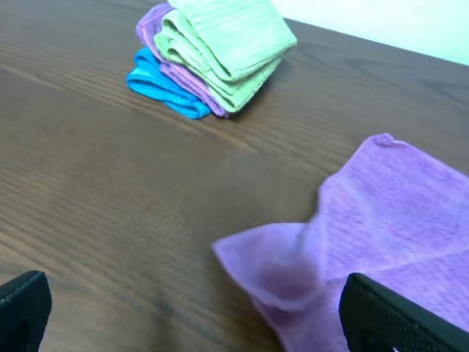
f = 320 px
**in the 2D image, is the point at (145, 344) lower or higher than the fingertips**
Lower.

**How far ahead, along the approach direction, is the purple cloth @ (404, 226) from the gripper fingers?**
5.8 inches.

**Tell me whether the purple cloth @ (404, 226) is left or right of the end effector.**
Right.

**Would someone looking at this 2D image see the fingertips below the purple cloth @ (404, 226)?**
Yes.

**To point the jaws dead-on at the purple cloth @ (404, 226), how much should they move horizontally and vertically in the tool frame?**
Right: 6.9 inches / down: 3.1 inches.

